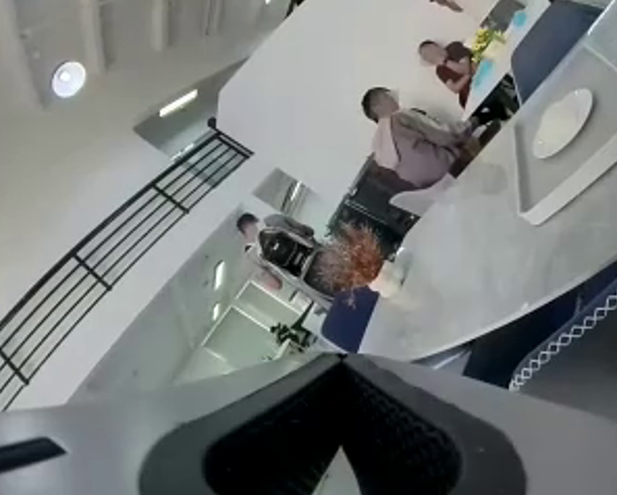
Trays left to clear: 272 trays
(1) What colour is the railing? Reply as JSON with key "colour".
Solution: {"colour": "black"}
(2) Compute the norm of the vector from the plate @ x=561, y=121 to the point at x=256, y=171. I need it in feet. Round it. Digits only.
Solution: 17
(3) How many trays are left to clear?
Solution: 272 trays
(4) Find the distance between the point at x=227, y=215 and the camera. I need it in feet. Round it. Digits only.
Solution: 15
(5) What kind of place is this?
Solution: An indoor dining area
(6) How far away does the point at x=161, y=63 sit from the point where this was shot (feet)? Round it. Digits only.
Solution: 18
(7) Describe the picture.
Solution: A tilted view of a bright indoor space shows people near tables, a tray with a plate, dried reddish-brown foliage in a pale vase, and a black railing, with part of a gripper at the bottom.
